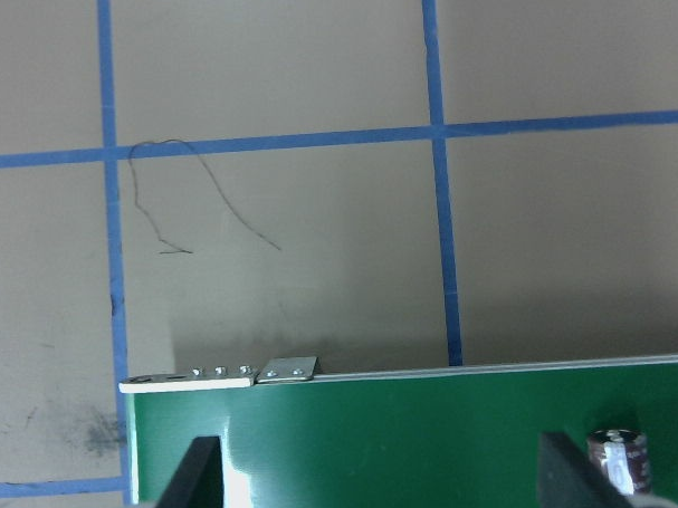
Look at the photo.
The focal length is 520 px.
between the spot at pixel 131,113 and the spot at pixel 588,383 which is further from camera
Reply in plain English. Answer: Of the spot at pixel 131,113 and the spot at pixel 588,383, the more remote from the camera is the spot at pixel 131,113.
between the spot at pixel 592,394 and the spot at pixel 293,114 which is further from camera
Reply in plain English. Answer: Of the spot at pixel 592,394 and the spot at pixel 293,114, the more remote from the camera is the spot at pixel 293,114.
What is the distance between the camera and the spot at pixel 411,125? Reply in plain English. Answer: The distance from the camera to the spot at pixel 411,125 is 38.2 cm.
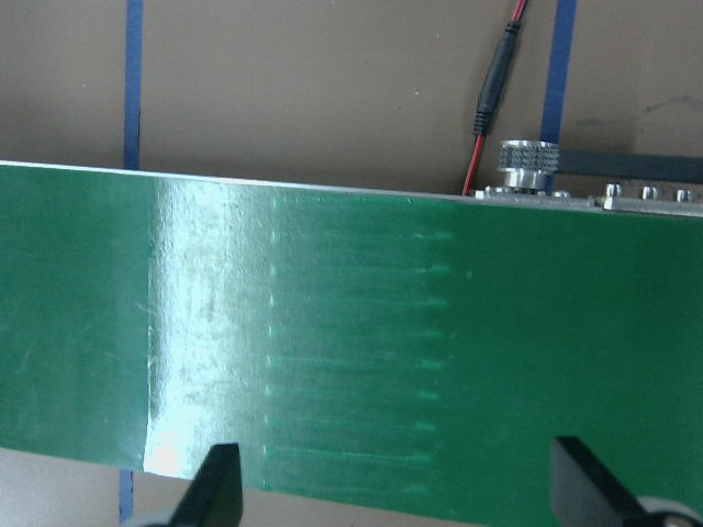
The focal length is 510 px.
between the spot at pixel 393,17 and the spot at pixel 656,456 which is further from camera
Reply in plain English. Answer: Of the spot at pixel 393,17 and the spot at pixel 656,456, the more remote from the camera is the spot at pixel 393,17.
What is the distance between the camera and the spot at pixel 66,405? Reply in plain English. Answer: The distance from the camera to the spot at pixel 66,405 is 27.1 cm.
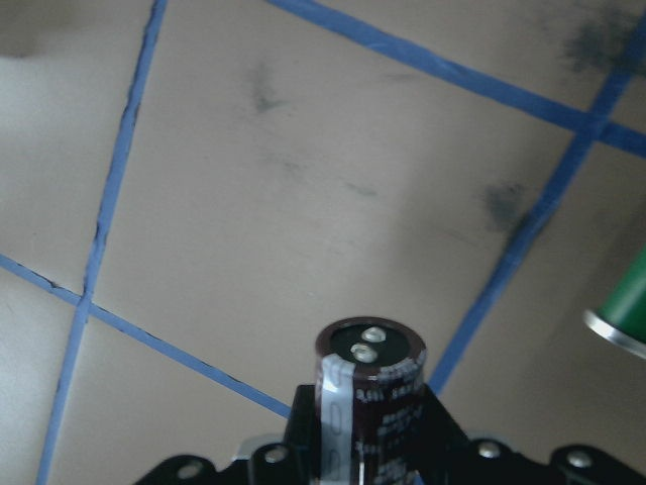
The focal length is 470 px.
between the spot at pixel 440,210 and the spot at pixel 120,240 which is further from camera
Reply in plain English. Answer: Of the spot at pixel 440,210 and the spot at pixel 120,240, the more remote from the camera is the spot at pixel 120,240.
What is the distance between the camera and the spot at pixel 236,203? Reply in plain English. Answer: The distance from the camera to the spot at pixel 236,203 is 28.9 cm.
